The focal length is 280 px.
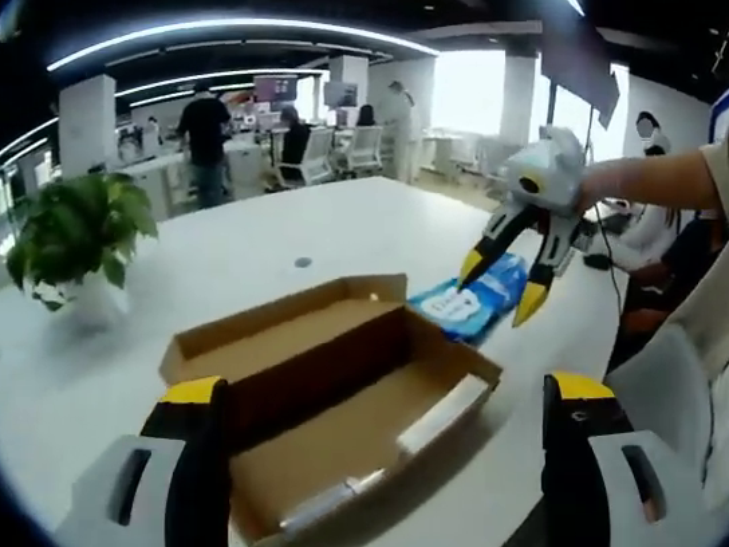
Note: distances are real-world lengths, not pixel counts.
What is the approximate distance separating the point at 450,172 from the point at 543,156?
482.0cm

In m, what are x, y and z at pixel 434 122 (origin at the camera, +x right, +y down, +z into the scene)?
(1.348, -2.953, 4.879)

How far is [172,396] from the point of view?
7.8cm

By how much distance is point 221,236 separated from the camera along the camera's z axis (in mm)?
733

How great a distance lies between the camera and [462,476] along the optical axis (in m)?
0.23

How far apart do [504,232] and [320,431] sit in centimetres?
30.7

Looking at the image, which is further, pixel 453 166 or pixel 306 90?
pixel 306 90

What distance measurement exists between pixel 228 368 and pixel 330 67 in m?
6.88

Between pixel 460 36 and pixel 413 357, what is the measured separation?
18.339 feet

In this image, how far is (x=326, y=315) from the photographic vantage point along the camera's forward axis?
1.366 feet

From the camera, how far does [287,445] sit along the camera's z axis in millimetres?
269

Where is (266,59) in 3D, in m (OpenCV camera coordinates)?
(-2.377, -4.774, 4.811)

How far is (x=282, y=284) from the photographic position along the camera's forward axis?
1.794 ft

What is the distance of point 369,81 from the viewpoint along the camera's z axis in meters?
5.67

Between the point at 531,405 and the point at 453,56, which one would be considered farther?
the point at 453,56

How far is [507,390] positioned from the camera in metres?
0.33

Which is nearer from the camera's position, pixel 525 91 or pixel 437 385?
pixel 437 385
